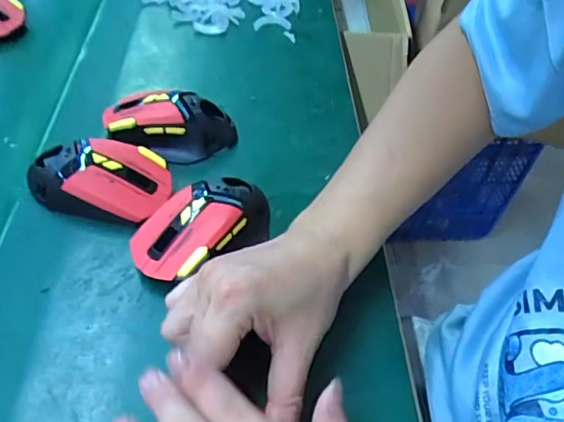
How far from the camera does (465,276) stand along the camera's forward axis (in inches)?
47.77

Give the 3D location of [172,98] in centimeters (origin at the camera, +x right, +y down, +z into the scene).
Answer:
(-10.1, -10.4, 45.9)

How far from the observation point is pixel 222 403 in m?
0.256

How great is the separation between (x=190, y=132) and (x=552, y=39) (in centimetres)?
28.9

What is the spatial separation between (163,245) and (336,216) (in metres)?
0.126

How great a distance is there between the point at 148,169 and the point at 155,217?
0.054 metres

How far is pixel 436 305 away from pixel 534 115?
0.902 metres

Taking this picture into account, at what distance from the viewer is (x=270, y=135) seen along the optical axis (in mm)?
487

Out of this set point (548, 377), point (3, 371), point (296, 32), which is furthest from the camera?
point (296, 32)

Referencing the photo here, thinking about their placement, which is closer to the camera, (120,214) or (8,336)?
(8,336)

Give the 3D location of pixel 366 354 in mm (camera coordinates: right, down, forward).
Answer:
(56, 96, 337)

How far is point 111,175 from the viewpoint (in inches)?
15.45

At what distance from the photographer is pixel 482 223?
1233mm

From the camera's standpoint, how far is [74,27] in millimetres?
1027

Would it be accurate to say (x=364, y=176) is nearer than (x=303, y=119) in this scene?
Yes

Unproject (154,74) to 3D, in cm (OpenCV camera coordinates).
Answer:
(-14.2, -15.1, 55.2)

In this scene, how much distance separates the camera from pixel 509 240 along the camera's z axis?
4.199 feet

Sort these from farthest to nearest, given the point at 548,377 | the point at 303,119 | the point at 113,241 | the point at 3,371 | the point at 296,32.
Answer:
the point at 296,32
the point at 303,119
the point at 113,241
the point at 3,371
the point at 548,377

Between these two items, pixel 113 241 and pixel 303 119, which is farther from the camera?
pixel 303 119

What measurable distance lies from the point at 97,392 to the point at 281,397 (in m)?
0.117

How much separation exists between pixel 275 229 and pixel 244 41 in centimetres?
29.2

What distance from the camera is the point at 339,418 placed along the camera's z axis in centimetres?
27.2

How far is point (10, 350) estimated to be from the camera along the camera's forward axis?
32.8 cm
